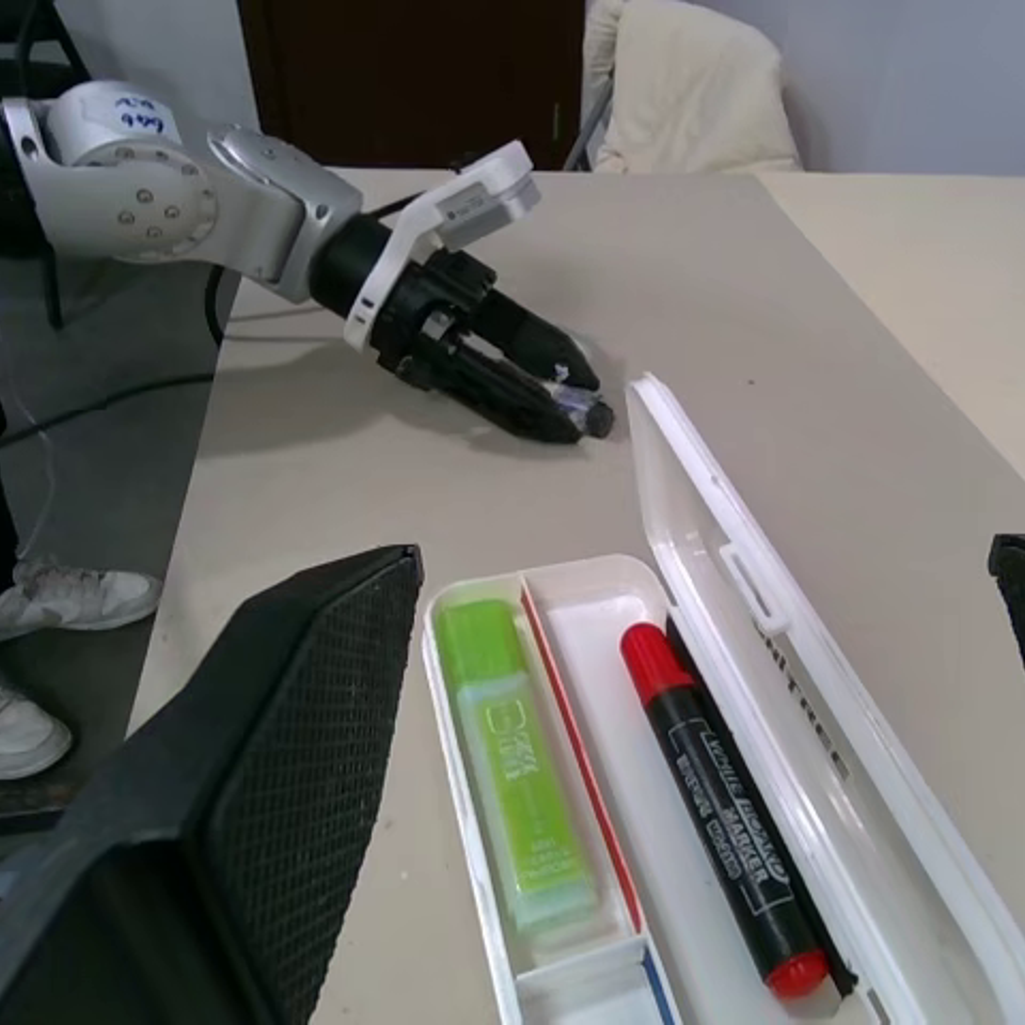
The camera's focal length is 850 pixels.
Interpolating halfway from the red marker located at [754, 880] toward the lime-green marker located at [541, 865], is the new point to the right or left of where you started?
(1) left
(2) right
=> 1
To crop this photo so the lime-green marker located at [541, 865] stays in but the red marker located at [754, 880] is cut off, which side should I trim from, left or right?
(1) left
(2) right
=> 2
